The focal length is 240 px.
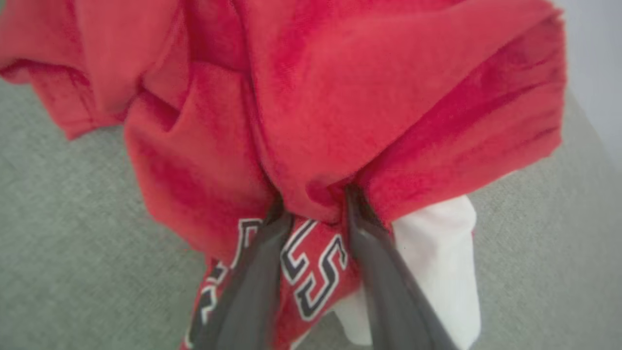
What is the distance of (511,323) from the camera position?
4.14 inches

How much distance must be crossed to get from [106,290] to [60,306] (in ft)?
0.04

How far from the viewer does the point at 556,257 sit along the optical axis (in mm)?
120

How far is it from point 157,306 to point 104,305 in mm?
15

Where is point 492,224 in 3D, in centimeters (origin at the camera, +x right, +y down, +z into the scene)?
(8.3, 1.9, 10.8)

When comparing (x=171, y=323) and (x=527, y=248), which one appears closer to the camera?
(x=171, y=323)

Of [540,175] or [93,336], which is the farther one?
[540,175]

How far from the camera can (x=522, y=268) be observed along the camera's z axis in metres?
0.11

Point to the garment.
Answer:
[340,88]

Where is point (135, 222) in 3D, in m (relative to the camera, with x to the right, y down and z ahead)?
(-0.055, 0.012, 0.072)

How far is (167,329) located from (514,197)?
0.16 metres

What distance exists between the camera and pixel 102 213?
2.70 inches

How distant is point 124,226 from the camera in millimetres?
70

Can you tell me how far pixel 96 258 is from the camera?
0.219 feet

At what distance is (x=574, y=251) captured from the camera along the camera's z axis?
126 mm

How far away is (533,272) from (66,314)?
0.617 ft

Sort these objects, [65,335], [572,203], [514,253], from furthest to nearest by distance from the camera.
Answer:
1. [572,203]
2. [514,253]
3. [65,335]

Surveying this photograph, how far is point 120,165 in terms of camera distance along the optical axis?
7.3cm
